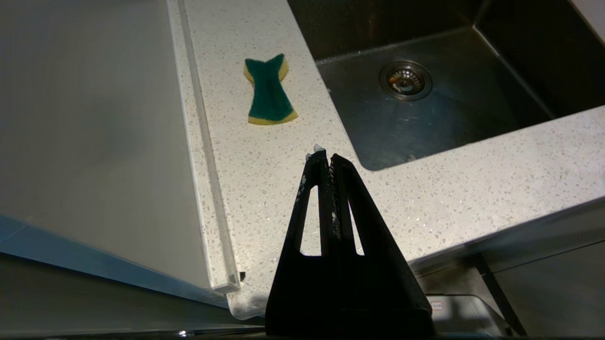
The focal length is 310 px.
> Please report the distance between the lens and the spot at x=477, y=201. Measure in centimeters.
30.8 cm.
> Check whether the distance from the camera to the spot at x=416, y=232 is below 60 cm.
Yep.
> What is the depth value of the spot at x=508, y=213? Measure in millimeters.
304 mm.
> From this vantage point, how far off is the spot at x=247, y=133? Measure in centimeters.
34.6 cm.
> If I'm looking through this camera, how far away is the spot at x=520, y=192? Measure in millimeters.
315 mm.
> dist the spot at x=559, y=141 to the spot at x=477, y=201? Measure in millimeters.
139 mm.
